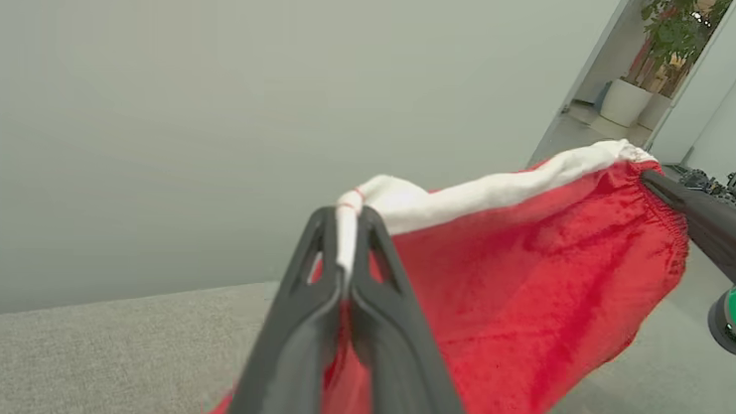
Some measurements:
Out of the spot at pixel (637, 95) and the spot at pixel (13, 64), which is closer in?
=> spot at pixel (13, 64)
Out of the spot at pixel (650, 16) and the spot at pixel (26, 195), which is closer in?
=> spot at pixel (26, 195)
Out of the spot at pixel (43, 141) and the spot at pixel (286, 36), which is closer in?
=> spot at pixel (43, 141)
